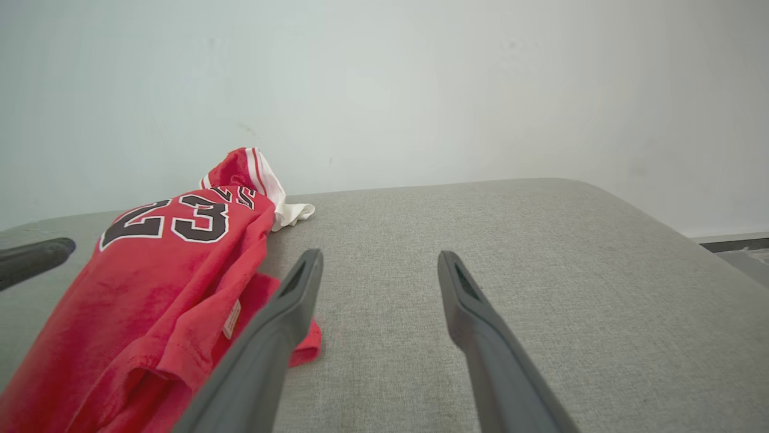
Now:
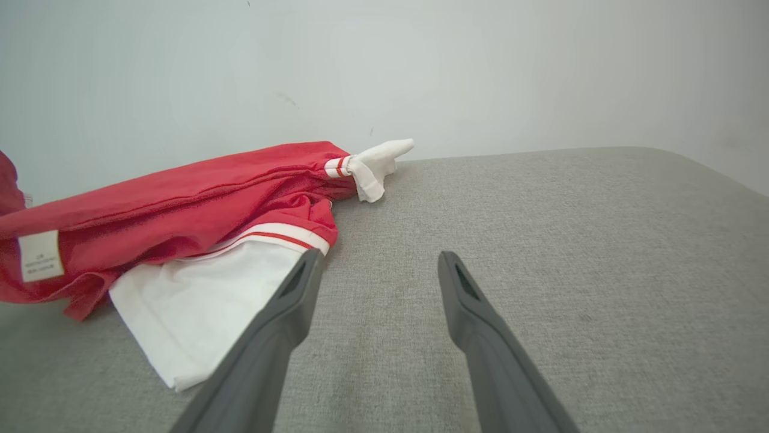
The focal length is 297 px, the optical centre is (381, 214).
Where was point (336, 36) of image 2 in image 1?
[295, 74]
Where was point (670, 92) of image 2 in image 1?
[587, 130]
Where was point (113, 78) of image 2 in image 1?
[68, 104]
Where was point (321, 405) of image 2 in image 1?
hidden
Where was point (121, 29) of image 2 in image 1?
[80, 57]
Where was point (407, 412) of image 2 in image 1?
[334, 408]
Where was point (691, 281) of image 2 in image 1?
[575, 292]
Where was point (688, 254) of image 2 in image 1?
[576, 270]
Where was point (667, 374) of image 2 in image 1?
[544, 367]
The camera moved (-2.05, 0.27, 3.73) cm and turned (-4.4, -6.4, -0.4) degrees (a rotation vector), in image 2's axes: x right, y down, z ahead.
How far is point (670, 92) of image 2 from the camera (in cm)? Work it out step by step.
In image 1: (587, 130)
Lens distortion: too large to triangulate
Estimated depth: about 51.2 cm
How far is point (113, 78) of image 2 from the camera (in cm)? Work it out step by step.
In image 1: (68, 104)
Lens distortion: too large to triangulate
Estimated depth: about 57.3 cm
